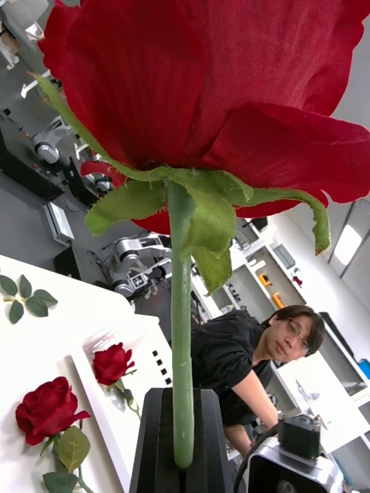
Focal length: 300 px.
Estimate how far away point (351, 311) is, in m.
4.779
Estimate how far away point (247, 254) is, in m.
5.427
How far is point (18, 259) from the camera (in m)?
1.971
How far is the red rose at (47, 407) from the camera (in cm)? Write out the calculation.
True size ~ 6.8 cm
Edge pixels: (37, 388), (59, 431)
Size in pixels = sqrt((59 - 37)**2 + (431 - 388)**2) = 48 px
Distance from the camera = focal length * true size / size in pixels = 300 * 6.8 / 48 = 42.5 cm
